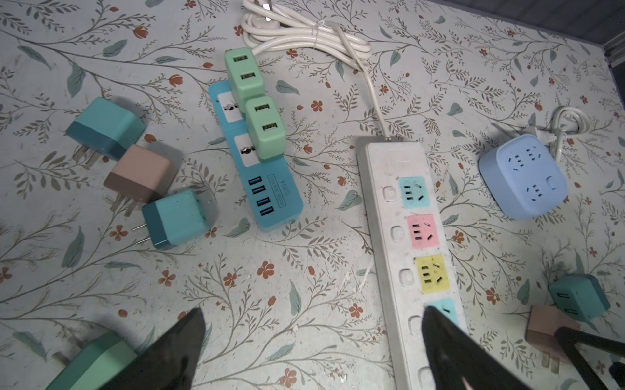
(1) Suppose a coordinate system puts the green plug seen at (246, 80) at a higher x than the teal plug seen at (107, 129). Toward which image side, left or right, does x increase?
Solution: Right.
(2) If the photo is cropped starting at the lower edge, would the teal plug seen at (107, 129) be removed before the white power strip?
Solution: No.
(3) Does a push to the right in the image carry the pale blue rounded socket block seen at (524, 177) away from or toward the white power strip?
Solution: Away from.
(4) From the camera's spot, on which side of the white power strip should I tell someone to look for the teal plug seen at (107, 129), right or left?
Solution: Left.
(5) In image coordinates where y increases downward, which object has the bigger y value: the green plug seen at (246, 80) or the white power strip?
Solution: The white power strip.
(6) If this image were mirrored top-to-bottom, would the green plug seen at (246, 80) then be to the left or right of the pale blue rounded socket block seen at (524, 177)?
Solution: Left.
